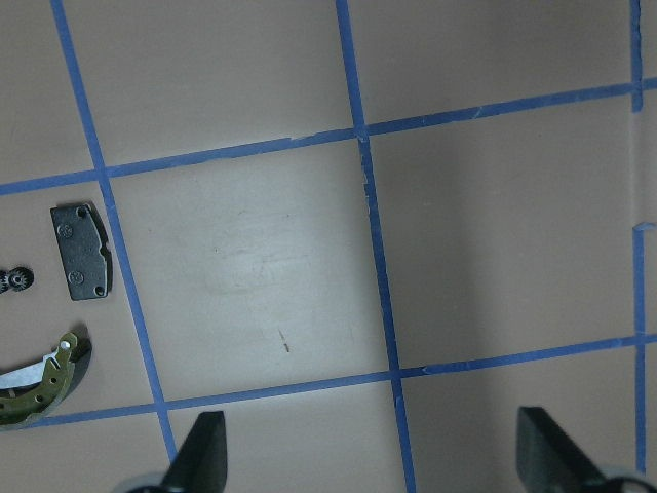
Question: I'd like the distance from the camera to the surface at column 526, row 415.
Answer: roughly 13.9 cm

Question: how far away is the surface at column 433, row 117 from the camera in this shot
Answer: roughly 42.1 cm

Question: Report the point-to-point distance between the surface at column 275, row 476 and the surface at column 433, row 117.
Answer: roughly 39.5 cm

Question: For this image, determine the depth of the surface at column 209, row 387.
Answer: roughly 48.1 cm

